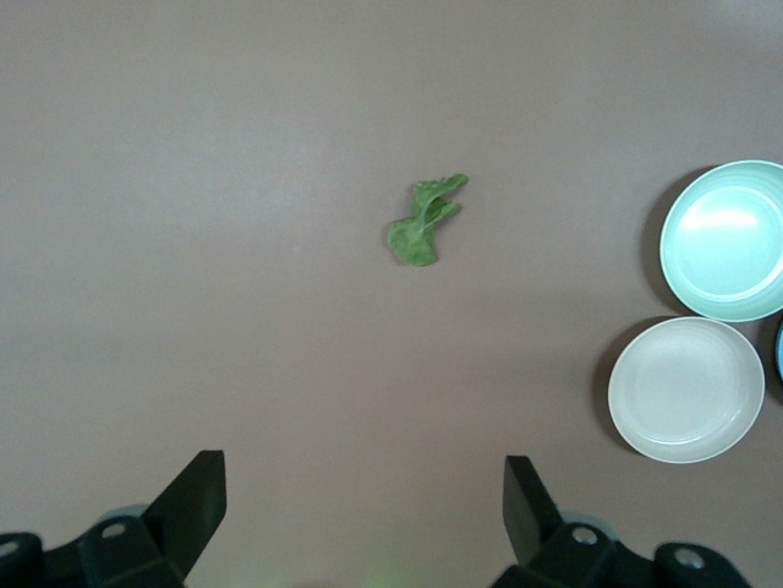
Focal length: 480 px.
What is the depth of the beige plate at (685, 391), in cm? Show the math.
Real size ≈ 19.8 cm
Opposite edges: (686, 317), (686, 463)
Size in pixels = 463 − 317 = 146 px
Distance = focal length × real size / size in pixels = 480 × 19.8 / 146 = 65.1 cm
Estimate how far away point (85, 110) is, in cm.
61.1
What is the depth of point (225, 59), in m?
0.596
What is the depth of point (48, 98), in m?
0.611
